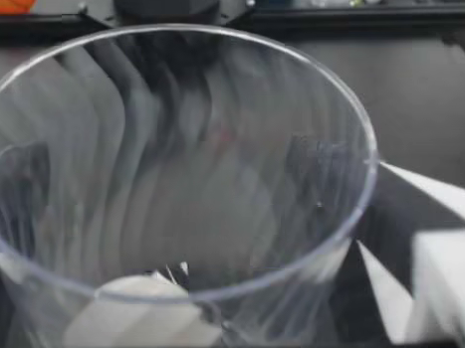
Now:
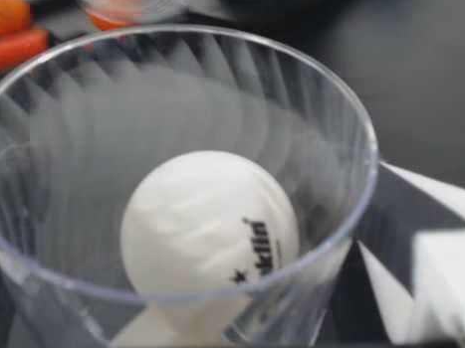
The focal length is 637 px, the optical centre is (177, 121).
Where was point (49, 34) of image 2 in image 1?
out of view
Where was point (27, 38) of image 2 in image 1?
out of view
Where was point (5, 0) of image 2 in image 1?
out of view
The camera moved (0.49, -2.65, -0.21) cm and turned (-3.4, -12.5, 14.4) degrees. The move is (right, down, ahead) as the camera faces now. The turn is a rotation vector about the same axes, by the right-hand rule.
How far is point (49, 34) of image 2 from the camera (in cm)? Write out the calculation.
Same point in image 1: out of view, so can't triangulate
Estimated depth ≈ 78.3 cm
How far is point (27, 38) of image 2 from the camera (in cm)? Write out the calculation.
Same point in image 1: out of view, so can't triangulate
Estimated depth ≈ 78.1 cm
